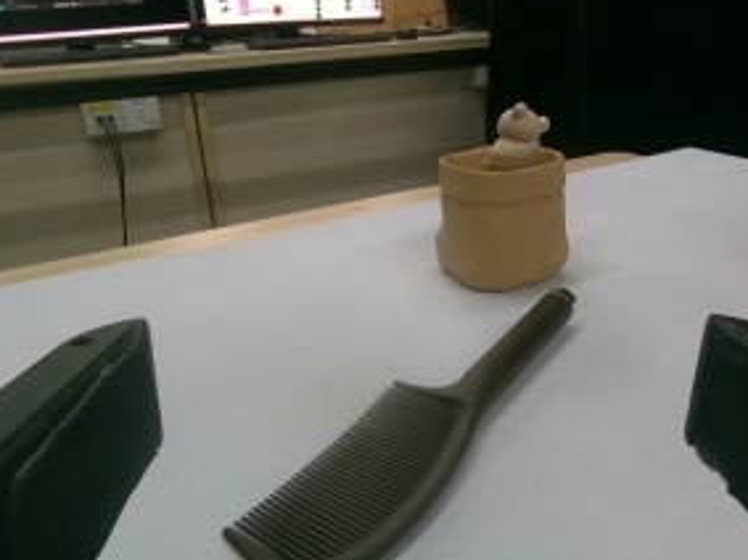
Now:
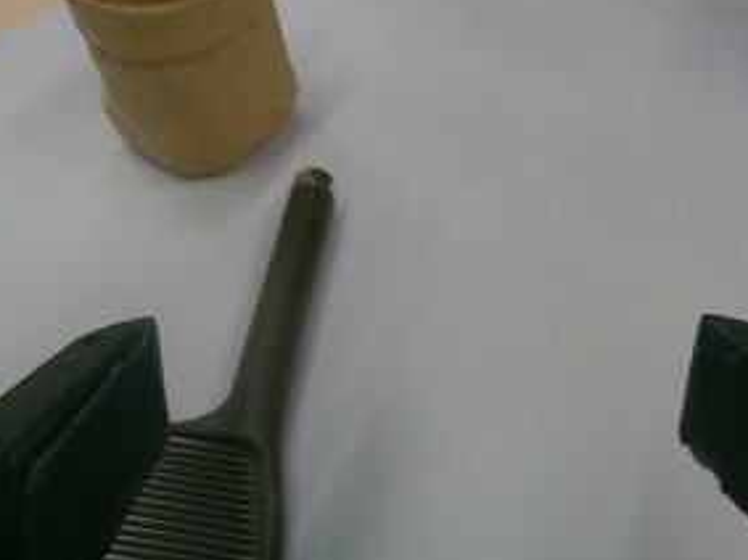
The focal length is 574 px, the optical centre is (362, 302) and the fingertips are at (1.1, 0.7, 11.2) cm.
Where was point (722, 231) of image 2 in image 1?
out of view
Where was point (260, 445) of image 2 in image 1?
[468, 406]
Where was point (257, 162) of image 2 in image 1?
[525, 292]
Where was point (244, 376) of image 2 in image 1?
[472, 372]
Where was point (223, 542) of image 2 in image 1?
[418, 455]
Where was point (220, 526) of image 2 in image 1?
[420, 447]
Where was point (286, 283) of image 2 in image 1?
[520, 338]
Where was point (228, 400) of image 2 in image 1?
[458, 382]
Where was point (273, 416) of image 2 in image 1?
[484, 396]
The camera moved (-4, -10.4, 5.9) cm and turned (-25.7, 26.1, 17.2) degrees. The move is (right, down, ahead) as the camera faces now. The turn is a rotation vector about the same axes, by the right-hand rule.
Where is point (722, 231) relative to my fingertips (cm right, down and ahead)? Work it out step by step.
In image 1: out of view, so can't triangulate
Estimated depth ~ 24.6 cm
Right of the camera ~ 15.6 cm
Down from the camera ~ -3.1 cm
From the fingertips = (right, down, depth) - fingertips = (15.6, -3.1, 24.6) - (1.1, 0.7, 11.2) = (14.5, -3.8, 13.4) cm
Would closing now pinch that exact spot? no
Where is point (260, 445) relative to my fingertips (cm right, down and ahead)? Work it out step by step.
In image 1: (468, 406)
Lens distortion: small
With the camera's turn undone = (468, 406) rotated by (25.7, -26.1, -17.2) degrees = (186, 146)
Parallax in y = 146 - 445 = -299 px
Pixels from centre = 146 - 302 = -156 px
Depth = (focal length * move down - pixels from centre * move ahead) / parallax = (574 * (-10.4) - (-156) * 5.9) / (-299) = (-5969.6 - (-920.4)) / (-299) = -5049.2 / (-299) = 16.9 cm
Right of the camera = (x - centre x) * depth / focal length = (260 - 362) * 16.9 / 574 = -3.0 cm
Down from the camera = (y - centre y) * depth / focal length = (445 - 302) * 16.9 / 574 = 4.2 cm
From the fingertips = (right, down, depth) - fingertips = (-3.0, 4.2, 16.9) - (1.1, 0.7, 11.2) = (-4.1, 3.5, 5.7) cm
Would closing now pinch that exact spot? no
